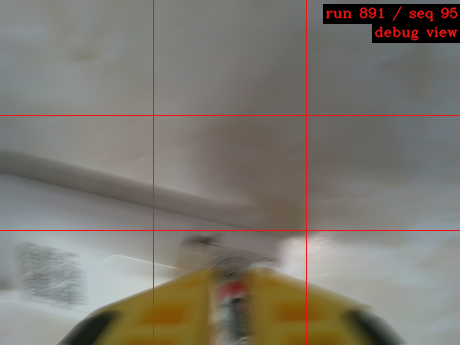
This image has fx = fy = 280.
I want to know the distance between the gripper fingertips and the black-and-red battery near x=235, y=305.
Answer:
0.9 cm
